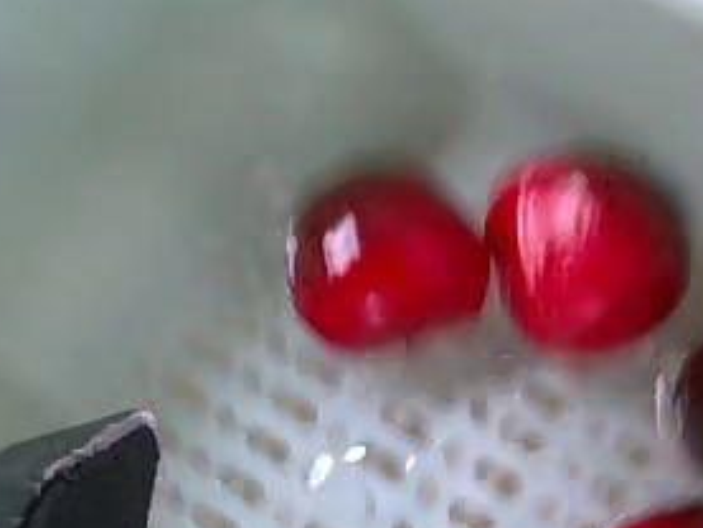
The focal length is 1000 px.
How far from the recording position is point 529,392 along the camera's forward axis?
0.18 metres

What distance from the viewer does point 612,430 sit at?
0.561ft

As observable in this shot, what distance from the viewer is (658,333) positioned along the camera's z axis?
173 millimetres

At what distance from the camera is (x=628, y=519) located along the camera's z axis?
0.17m

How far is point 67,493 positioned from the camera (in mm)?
74

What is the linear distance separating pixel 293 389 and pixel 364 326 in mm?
20

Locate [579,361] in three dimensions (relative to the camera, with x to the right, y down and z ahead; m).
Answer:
(0.041, 0.018, 0.175)

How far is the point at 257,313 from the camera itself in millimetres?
190

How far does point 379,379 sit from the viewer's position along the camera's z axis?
18.2 centimetres

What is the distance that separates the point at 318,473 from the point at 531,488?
3.9cm

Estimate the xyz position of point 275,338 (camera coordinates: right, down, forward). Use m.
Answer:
(-0.015, 0.015, 0.189)

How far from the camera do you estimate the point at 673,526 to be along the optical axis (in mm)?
155

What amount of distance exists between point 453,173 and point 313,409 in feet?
0.17

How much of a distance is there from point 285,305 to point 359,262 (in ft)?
0.07

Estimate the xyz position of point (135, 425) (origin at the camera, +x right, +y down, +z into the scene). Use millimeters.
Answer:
(-20, 15, 93)

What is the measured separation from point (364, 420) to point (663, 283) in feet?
0.19

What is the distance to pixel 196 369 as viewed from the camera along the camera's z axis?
0.19 m

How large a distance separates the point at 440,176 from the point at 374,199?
0.02 m
